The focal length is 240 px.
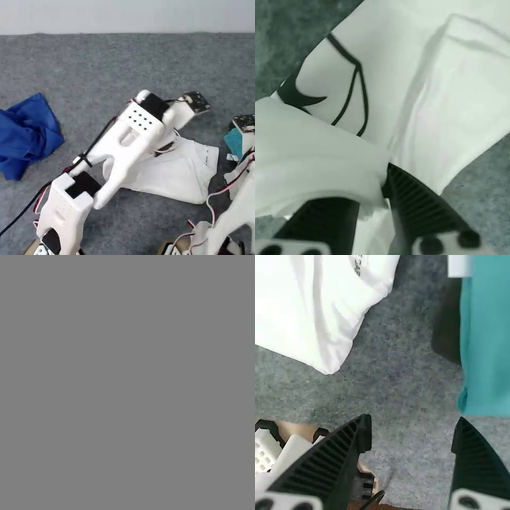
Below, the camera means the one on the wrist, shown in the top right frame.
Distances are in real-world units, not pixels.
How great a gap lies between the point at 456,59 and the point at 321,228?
0.13m

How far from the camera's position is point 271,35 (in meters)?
0.16

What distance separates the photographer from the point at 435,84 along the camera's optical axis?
170mm

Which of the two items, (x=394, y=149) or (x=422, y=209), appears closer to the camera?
(x=422, y=209)

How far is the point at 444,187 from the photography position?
0.20 metres

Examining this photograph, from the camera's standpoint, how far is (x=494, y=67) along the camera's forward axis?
6.46 inches

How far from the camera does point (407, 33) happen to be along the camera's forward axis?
15.8 cm

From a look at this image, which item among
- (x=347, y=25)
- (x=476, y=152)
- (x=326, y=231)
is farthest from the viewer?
(x=476, y=152)

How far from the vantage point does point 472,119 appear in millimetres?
178

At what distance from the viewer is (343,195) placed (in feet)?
0.42

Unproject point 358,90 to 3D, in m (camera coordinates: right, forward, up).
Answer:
(-0.019, 0.187, 0.029)

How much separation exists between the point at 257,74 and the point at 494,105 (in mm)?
172

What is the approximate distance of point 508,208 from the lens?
0.21 metres

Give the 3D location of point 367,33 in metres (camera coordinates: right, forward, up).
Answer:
(-0.010, 0.160, 0.062)

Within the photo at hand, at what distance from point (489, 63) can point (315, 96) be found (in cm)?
13.1

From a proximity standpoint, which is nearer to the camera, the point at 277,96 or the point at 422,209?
the point at 422,209

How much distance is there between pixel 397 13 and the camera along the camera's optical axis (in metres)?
0.15

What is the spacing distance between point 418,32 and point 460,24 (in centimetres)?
2.7

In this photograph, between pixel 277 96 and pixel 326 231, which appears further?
pixel 277 96

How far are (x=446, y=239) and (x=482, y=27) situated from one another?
13.2cm

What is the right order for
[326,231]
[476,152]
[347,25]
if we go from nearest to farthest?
[326,231] < [347,25] < [476,152]

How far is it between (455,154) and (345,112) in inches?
3.72

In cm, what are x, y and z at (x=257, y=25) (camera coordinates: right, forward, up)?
(-8.2, 16.1, 6.8)
